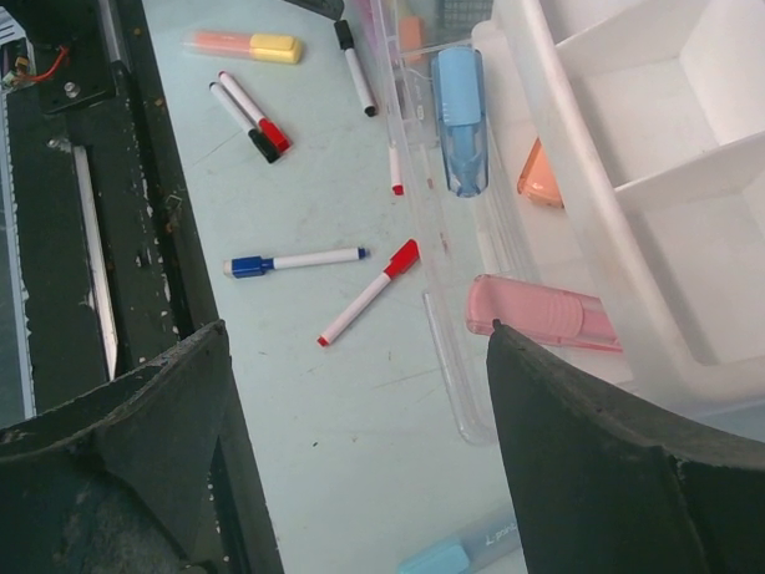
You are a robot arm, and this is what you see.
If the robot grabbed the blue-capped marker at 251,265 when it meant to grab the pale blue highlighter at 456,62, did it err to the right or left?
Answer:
left
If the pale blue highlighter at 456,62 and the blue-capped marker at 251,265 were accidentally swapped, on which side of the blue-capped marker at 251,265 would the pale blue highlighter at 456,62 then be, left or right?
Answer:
left
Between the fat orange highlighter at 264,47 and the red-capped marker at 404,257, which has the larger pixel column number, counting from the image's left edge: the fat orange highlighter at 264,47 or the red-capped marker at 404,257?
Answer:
the red-capped marker
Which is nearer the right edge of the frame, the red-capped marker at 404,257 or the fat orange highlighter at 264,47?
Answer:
the red-capped marker
